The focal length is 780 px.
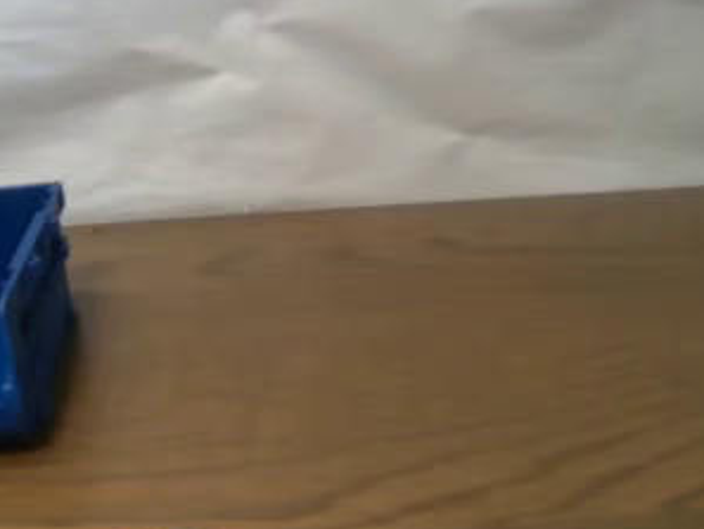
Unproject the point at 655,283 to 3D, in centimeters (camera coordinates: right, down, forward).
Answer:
(19.5, 1.3, 52.3)

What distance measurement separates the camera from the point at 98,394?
407mm

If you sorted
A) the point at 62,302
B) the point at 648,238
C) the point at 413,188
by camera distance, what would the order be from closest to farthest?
the point at 62,302, the point at 648,238, the point at 413,188

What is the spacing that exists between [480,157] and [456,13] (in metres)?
0.114

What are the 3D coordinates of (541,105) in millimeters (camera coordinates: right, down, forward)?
(143, -120, 620)

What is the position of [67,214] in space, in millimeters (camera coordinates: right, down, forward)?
(-226, -40, 600)

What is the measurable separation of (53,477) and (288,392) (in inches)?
5.03

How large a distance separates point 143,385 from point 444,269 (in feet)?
0.746

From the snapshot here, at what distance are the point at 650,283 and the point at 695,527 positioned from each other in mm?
221

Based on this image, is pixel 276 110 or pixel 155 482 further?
pixel 276 110

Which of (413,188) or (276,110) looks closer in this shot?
(276,110)

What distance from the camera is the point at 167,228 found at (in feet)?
1.972

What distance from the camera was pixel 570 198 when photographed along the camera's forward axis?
0.658 m

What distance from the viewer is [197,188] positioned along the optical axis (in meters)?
0.608

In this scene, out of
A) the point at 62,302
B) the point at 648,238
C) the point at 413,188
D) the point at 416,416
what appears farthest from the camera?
the point at 413,188

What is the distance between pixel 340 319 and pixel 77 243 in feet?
0.757

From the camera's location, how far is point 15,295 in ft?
1.166

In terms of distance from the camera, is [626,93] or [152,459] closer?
[152,459]

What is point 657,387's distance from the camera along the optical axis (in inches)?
16.53

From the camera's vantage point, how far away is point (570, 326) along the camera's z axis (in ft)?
1.562

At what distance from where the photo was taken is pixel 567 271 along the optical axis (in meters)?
0.540

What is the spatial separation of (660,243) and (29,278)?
16.97 inches

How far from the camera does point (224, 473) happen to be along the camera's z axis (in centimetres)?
35.3
